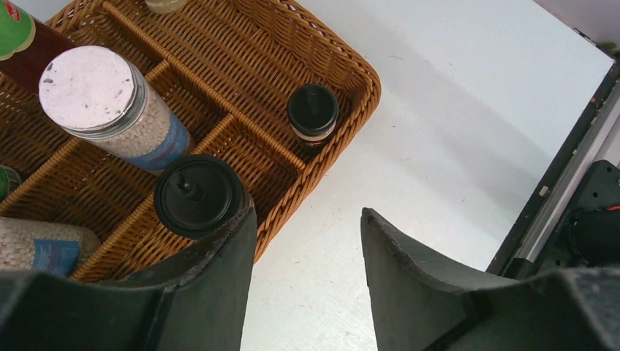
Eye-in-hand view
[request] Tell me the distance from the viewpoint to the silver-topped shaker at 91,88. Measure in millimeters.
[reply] About 191 millimeters.
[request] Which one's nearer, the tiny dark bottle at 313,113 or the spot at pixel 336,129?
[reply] The tiny dark bottle at 313,113 is closer.
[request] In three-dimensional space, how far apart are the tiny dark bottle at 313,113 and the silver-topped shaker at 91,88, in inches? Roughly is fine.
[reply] My estimate is 6 inches.
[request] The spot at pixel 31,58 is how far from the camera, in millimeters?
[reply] 220 millimeters.
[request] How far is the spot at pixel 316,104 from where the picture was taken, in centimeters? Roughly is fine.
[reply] 25 centimeters.
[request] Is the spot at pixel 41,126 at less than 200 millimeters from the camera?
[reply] No
